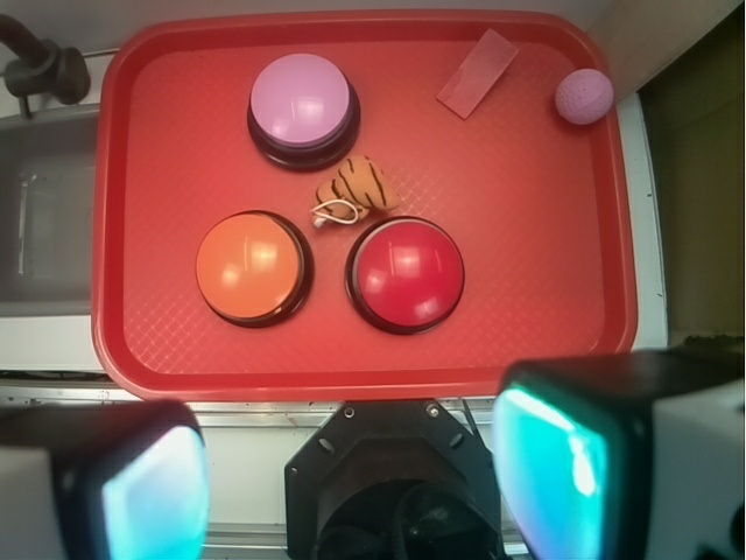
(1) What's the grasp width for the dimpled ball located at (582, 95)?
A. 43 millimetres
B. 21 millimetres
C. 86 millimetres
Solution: A
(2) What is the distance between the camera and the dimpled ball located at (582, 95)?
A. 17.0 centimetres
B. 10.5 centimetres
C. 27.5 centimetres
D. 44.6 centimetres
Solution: C
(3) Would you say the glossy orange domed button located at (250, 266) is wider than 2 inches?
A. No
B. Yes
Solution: B
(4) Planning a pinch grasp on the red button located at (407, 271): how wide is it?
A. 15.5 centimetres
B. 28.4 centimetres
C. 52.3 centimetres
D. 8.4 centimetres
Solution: D
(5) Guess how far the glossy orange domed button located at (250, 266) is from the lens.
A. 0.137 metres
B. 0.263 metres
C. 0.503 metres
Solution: B
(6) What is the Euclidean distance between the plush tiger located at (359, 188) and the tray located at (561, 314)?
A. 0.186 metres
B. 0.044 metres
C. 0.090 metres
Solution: A
